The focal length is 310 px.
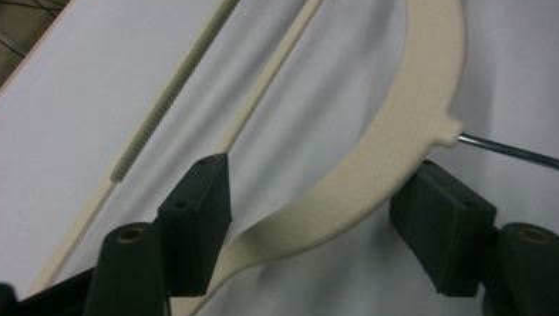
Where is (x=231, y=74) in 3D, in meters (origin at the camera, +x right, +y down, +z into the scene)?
(-0.027, -0.047, 0.173)

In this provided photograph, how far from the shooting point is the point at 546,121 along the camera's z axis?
9.8 cm

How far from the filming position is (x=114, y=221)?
0.159 meters

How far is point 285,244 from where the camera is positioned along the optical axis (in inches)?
3.55

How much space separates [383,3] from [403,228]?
0.115 m

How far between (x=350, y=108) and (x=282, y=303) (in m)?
0.081

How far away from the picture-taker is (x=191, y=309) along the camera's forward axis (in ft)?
0.322

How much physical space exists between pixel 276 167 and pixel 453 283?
0.080 metres

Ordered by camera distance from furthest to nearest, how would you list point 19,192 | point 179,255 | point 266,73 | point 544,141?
point 19,192 > point 266,73 > point 544,141 > point 179,255

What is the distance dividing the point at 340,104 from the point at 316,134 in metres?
0.017

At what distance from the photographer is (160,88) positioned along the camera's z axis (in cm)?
19.7

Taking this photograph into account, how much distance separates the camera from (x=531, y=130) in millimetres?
99

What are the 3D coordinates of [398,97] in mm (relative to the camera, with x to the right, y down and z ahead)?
(36, -18, 93)

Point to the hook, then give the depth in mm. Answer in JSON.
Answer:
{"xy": [525, 154], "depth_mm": 95}

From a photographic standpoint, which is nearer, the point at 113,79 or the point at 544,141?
the point at 544,141

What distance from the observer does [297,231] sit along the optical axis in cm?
9.1

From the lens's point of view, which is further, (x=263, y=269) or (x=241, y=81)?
(x=241, y=81)

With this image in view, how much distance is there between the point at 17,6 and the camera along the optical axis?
119.7 centimetres
